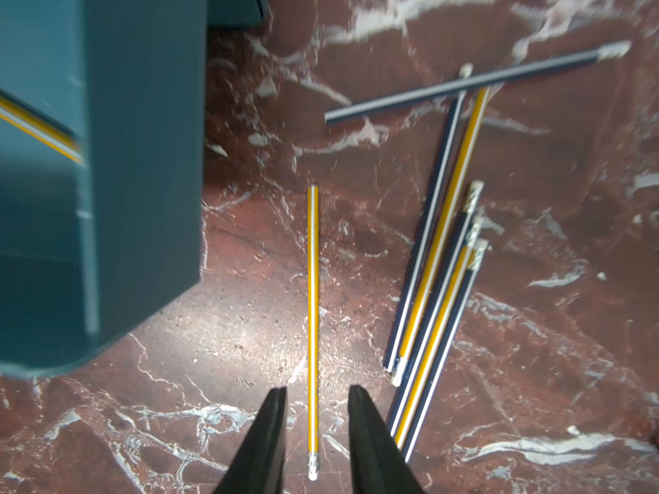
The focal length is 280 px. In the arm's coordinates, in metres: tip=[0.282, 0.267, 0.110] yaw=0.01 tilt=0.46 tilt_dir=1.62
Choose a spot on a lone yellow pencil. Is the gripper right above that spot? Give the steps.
Lone yellow pencil: pixel (313, 321)
Where the gripper would land: (320, 322)
Error right in the image ≈ -0.005 m
Error up in the image ≈ 0.001 m
Image right, in the arm's axes = (cos(yaw), sin(yaw)) = (cos(0.01), sin(0.01)) = (1.000, 0.010)
Image up, in the arm's axes = (-sin(yaw), cos(yaw)) = (-0.010, 1.000)
Move = error right × image right + error up × image up = -0.005 × (1.000, 0.010) + 0.001 × (-0.010, 1.000) = (-0.005, 0.001) m
New position = tip + move = (0.282, 0.267) + (-0.005, 0.001) = (0.277, 0.268) m
Distance to move = √((-0.005)² + 0.001²) = 0.005 m
Lined up (within 0.02 m)? 0.005 < 0.02, so yes
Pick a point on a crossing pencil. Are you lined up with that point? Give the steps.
Crossing pencil: pixel (476, 83)
Where the gripper would land: (320, 322)
Error right in the image ≈ 0.097 m
Error up in the image ≈ 0.145 m
Image right, in the arm's axes = (cos(yaw), sin(yaw)) = (cos(0.01), sin(0.01)) = (1.000, 0.010)
Image up, in the arm's axes = (-sin(yaw), cos(yaw)) = (-0.010, 1.000)
Move = error right × image right + error up × image up = 0.097 × (1.000, 0.010) + 0.145 × (-0.010, 1.000) = (0.096, 0.146) m
New position = tip + move = (0.282, 0.267) + (0.096, 0.146) = (0.378, 0.413) m
Distance to move = √(0.096² + 0.146²) = 0.175 m
Lined up (within 0.02 m)? 0.175 ≥ 0.02, so no
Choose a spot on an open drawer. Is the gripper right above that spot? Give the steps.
Open drawer: pixel (142, 172)
Where the gripper would land: (320, 322)
Error right in the image ≈ -0.047 m
Error up in the image ≈ 0.068 m
Image right, in the arm's axes = (cos(yaw), sin(yaw)) = (cos(0.01), sin(0.01)) = (1.000, 0.010)
Image up, in the arm's axes = (-sin(yaw), cos(yaw)) = (-0.010, 1.000)
Move = error right × image right + error up × image up = -0.047 × (1.000, 0.010) + 0.068 × (-0.010, 1.000) = (-0.048, 0.068) m
New position = tip + move = (0.282, 0.267) + (-0.048, 0.068) = (0.234, 0.335) m
Distance to move = √((-0.048)² + 0.068²) = 0.083 m
Lined up (within 0.02 m)? 0.083 ≥ 0.02, so no
